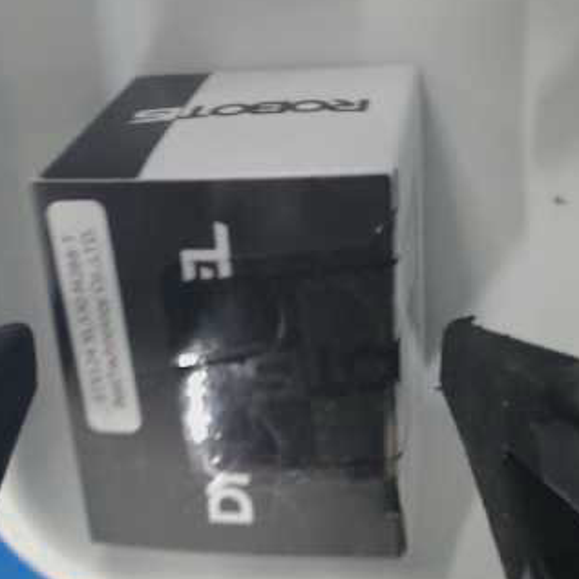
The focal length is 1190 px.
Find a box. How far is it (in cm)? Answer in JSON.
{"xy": [229, 218], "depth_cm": 14.5}
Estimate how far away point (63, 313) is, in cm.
15.6
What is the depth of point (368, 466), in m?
0.156
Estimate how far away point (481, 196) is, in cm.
19.4
